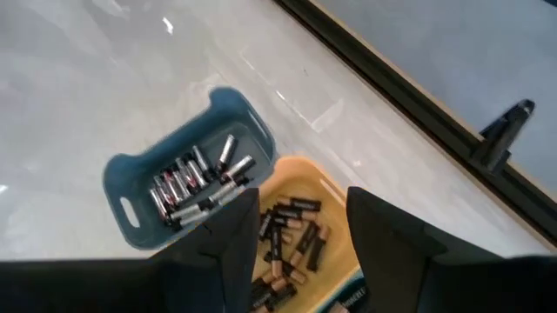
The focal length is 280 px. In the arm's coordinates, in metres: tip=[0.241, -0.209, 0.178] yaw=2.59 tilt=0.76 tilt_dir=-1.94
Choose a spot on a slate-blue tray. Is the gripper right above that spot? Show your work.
Slate-blue tray: at (178, 188)
Going straight down, the gripper lands at: (319, 241)
Error right in the image ≈ -0.146 m
Error up in the image ≈ 0.058 m
Image right, in the arm's axes = (cos(yaw), sin(yaw)) = (cos(2.59), sin(2.59)) = (-0.852, 0.524)
Image up, in the arm's axes = (-sin(yaw), cos(yaw)) = (-0.524, -0.852)
Move = error right × image right + error up × image up = -0.146 × (-0.852, 0.524) + 0.058 × (-0.524, -0.852) = (0.094, -0.126) m
New position = tip + move = (0.241, -0.209) + (0.094, -0.126) = (0.335, -0.335) m
Length of the move = √(0.094² + (-0.126)²) = 0.157 m
Lined up (within 0.02 m)? 0.157 ≥ 0.02, so no
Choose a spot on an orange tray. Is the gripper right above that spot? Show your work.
Orange tray: at (335, 228)
Going straight down, the gripper lands at: (319, 241)
Error right in the image ≈ 0.015 m
Error up in the image ≈ 0.013 m
Image right, in the arm's axes = (cos(yaw), sin(yaw)) = (cos(2.59), sin(2.59)) = (-0.852, 0.524)
Image up, in the arm's axes = (-sin(yaw), cos(yaw)) = (-0.524, -0.852)
Move = error right × image right + error up × image up = 0.015 × (-0.852, 0.524) + 0.013 × (-0.524, -0.852) = (-0.020, -0.003) m
New position = tip + move = (0.241, -0.209) + (-0.020, -0.003) = (0.221, -0.212) m
Length of the move = √((-0.020)² + (-0.003)²) = 0.02022 m
Lined up (within 0.02 m)? 0.02022 ≥ 0.02, so no
